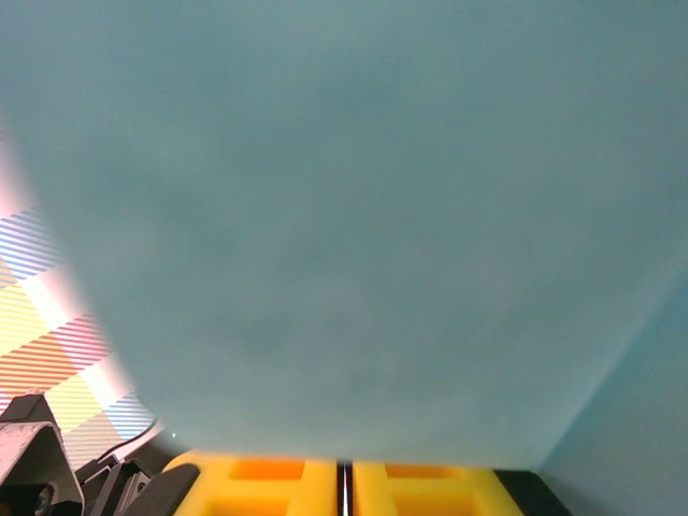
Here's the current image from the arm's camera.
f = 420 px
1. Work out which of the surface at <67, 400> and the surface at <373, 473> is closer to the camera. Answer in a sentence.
The closer one is the surface at <373, 473>.
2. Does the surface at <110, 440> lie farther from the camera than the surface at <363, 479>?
yes
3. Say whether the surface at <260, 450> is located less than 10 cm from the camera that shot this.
yes
